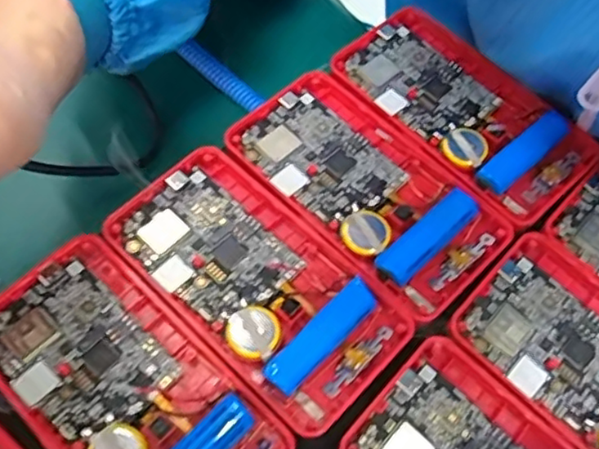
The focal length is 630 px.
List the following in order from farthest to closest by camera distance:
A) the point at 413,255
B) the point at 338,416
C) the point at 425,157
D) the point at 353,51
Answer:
the point at 353,51 > the point at 425,157 > the point at 413,255 > the point at 338,416

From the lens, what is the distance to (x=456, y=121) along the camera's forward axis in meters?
0.294

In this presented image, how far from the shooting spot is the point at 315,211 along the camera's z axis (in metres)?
0.267

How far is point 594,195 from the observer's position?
28.1 centimetres

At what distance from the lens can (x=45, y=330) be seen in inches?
9.25

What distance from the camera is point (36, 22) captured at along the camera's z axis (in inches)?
8.78

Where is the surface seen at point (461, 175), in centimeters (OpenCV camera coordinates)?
(7.0, -2.1, 27.5)

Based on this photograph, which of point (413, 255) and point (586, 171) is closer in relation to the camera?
point (413, 255)

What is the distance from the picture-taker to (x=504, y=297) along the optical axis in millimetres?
255

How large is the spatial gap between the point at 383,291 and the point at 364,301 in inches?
0.39

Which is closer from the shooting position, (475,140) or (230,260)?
(230,260)

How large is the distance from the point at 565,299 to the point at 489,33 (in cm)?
12.7

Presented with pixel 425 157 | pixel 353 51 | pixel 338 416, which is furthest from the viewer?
pixel 353 51

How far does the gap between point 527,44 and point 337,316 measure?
0.149 metres

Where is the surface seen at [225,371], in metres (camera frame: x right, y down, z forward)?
(-0.027, 0.054, 0.231)

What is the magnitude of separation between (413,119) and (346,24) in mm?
143

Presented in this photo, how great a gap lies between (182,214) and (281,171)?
47 mm

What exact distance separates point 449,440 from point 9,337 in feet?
0.545

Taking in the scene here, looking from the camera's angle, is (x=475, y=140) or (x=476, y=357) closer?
(x=476, y=357)

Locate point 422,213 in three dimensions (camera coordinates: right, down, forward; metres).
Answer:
(0.051, -0.005, 0.265)

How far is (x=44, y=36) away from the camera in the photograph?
22.3 cm

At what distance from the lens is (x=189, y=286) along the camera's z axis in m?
0.247

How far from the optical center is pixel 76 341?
234mm
